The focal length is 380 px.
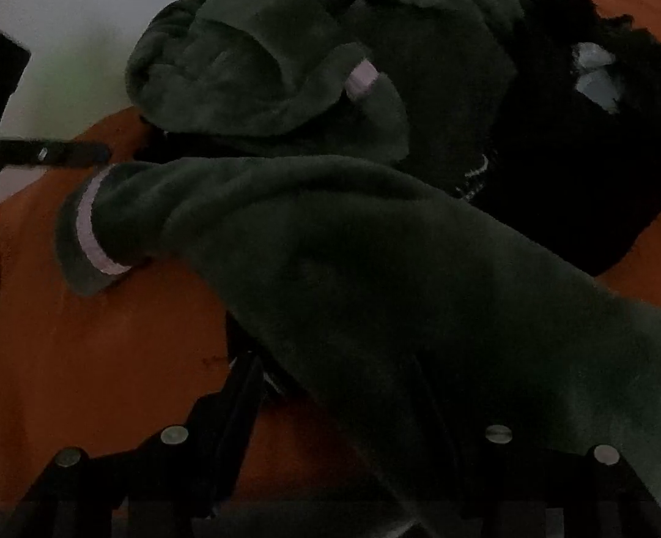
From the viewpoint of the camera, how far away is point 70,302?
0.294m

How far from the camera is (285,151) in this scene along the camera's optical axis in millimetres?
270

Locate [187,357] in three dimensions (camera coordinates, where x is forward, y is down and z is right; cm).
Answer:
(23.3, 5.8, -9.5)

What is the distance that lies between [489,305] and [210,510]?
116 mm

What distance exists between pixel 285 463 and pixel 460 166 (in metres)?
0.204

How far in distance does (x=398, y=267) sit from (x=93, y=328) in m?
0.267

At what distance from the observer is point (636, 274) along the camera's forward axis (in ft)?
0.569

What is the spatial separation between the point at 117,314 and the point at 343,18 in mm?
312

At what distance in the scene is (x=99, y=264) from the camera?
0.203m

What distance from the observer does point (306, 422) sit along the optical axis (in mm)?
187

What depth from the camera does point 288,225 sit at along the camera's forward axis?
0.162m

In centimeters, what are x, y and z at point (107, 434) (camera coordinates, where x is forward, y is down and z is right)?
(22.2, 12.2, -16.3)

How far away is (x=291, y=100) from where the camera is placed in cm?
25.2

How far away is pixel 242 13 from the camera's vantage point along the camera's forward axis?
0.251 m

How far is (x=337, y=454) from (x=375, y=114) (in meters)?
0.205

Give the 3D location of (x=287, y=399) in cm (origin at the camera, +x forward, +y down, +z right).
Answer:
(19.3, 7.0, -2.3)

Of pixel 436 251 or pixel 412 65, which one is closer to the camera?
pixel 436 251

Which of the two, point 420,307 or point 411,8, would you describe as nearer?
point 420,307

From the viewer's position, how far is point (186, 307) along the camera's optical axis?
0.837 feet

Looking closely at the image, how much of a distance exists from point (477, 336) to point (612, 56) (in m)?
0.239

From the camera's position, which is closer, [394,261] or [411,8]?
[394,261]
